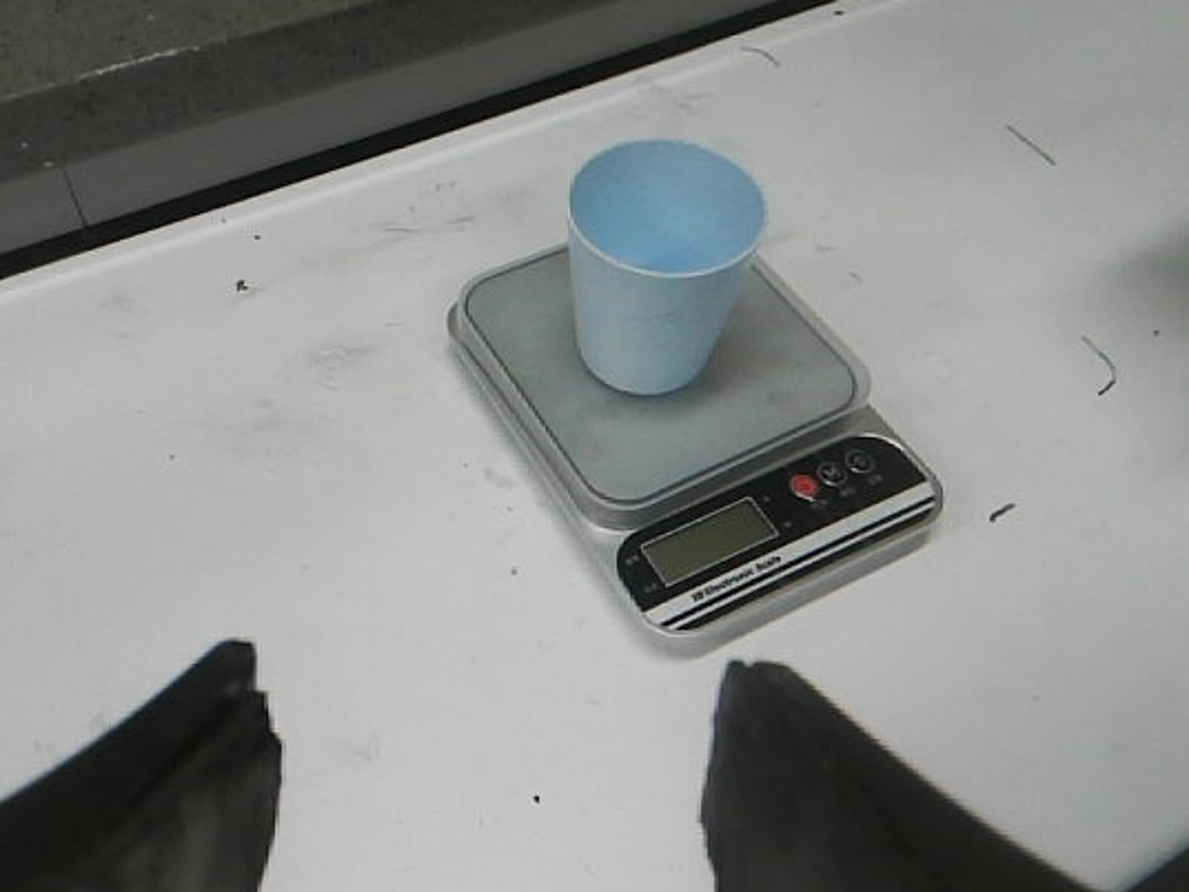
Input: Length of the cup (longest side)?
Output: Roughly 3.9 inches.
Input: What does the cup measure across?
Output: Roughly 2.6 inches.
